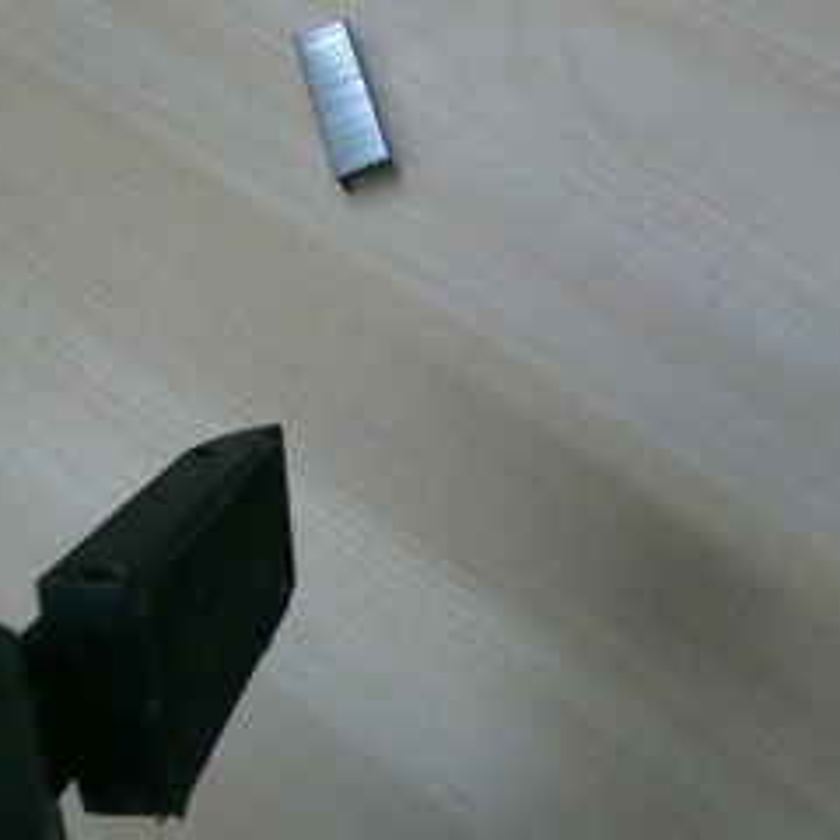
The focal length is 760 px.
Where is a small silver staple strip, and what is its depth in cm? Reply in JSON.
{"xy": [355, 141], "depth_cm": 15.9}
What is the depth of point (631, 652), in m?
0.143
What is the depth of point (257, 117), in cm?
17.2
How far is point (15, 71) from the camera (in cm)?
18.3
